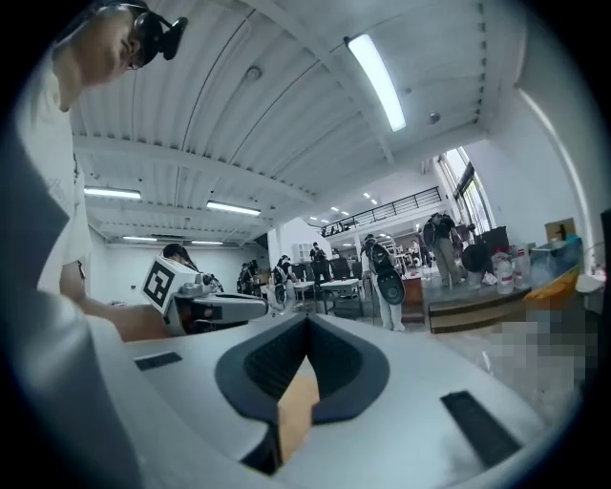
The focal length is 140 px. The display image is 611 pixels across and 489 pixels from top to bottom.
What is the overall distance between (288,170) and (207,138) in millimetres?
1471

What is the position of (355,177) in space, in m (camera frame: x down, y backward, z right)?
(-1.295, -2.924, 1.112)

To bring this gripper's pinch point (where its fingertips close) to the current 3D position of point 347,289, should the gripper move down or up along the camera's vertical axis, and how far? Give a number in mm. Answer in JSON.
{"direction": "down", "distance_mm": 1068}

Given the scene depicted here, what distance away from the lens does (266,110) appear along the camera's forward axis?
4.371ft

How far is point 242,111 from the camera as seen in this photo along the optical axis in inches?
50.16

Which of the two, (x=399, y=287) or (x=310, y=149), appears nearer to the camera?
(x=399, y=287)

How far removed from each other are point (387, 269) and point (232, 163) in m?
2.923

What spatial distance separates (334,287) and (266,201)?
8.415ft

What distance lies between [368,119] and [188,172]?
2892mm

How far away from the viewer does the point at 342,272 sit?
3.500 metres

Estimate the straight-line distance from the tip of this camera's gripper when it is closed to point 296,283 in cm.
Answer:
380.3

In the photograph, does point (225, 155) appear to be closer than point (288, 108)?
No

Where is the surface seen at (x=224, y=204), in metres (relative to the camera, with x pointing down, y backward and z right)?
(-0.624, -2.627, -1.624)

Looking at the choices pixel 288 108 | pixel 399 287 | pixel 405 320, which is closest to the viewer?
pixel 288 108

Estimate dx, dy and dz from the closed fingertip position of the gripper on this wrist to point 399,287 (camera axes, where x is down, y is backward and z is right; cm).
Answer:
(66.3, -157.4, 129.8)

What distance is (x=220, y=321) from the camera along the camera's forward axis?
15.4 centimetres

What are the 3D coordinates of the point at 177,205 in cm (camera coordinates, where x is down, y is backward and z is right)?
(-70.7, -266.3, -302.9)

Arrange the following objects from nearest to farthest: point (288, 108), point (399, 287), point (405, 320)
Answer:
point (288, 108) → point (399, 287) → point (405, 320)

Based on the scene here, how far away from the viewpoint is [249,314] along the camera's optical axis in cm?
17.5

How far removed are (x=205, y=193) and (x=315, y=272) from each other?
3.314 metres

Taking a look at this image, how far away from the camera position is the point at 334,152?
7.305ft

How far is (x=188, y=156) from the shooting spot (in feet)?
5.173

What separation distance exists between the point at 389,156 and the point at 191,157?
322.2cm

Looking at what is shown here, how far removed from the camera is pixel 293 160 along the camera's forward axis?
231.3 centimetres

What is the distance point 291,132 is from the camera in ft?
5.637

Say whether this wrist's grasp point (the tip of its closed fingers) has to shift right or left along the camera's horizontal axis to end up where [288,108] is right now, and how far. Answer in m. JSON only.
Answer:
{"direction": "left", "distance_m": 0.189}

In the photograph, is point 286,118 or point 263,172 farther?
point 263,172
